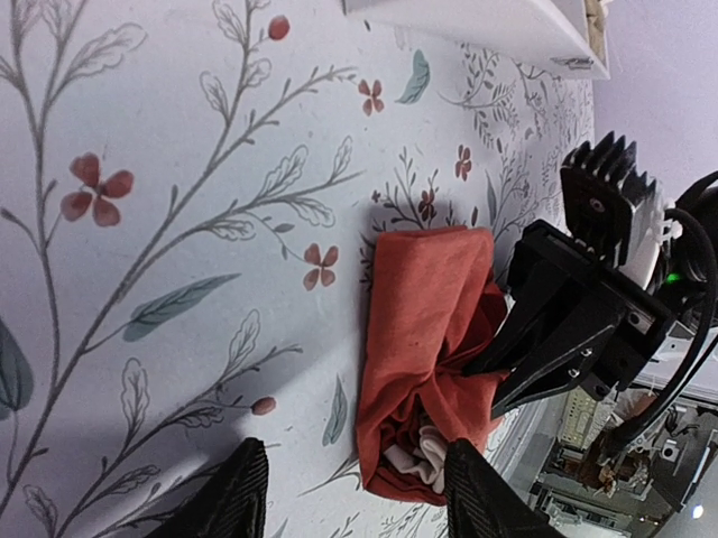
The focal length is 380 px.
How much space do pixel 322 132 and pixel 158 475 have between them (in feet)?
0.320

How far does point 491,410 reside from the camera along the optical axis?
0.513 ft

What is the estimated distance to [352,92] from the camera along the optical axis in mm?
104

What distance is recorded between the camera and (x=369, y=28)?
10.4 cm

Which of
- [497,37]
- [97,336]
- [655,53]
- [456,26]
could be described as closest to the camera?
[97,336]

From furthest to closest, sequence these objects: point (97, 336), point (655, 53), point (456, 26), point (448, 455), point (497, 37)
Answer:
1. point (655, 53)
2. point (497, 37)
3. point (456, 26)
4. point (448, 455)
5. point (97, 336)

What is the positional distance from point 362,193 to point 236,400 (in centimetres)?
6.9

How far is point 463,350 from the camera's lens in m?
0.171

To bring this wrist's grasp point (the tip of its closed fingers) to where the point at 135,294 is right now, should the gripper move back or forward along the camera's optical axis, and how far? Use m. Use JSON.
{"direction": "back", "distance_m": 0.026}

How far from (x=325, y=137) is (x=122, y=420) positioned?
0.086 metres

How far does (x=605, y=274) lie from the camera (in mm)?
170

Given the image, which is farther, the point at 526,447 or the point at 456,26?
the point at 526,447

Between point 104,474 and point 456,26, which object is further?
point 456,26

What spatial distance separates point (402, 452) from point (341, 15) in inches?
5.77

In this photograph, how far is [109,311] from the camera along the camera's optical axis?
64mm

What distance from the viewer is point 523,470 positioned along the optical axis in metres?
0.502

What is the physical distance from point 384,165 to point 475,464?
0.091 m

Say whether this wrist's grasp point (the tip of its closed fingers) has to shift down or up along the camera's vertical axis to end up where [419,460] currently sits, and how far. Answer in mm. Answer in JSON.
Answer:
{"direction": "down", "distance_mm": 20}

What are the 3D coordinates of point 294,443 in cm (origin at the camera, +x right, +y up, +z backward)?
(-1.9, -5.6, -10.9)

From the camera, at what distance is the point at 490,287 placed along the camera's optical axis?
0.183m

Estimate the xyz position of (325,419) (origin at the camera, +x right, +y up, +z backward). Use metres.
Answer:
(-0.010, -0.051, -0.118)

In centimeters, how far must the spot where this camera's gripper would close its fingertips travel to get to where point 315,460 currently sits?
3.2

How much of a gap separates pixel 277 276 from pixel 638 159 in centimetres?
71.3

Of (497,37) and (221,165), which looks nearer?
(221,165)

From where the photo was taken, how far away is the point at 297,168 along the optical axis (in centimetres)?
9.4

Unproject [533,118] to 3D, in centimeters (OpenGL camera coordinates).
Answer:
(12.8, 10.5, -24.1)

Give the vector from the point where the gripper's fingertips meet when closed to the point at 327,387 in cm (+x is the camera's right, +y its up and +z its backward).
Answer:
(-0.9, 1.3, -2.2)
